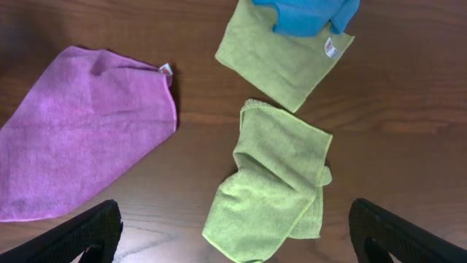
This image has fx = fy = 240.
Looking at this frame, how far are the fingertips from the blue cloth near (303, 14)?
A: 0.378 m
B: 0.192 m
A
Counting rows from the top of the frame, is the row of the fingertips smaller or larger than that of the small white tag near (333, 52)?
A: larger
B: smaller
A
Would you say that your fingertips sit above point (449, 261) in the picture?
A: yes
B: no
A
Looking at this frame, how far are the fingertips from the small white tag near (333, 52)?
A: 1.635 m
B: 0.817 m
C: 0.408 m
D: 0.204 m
C
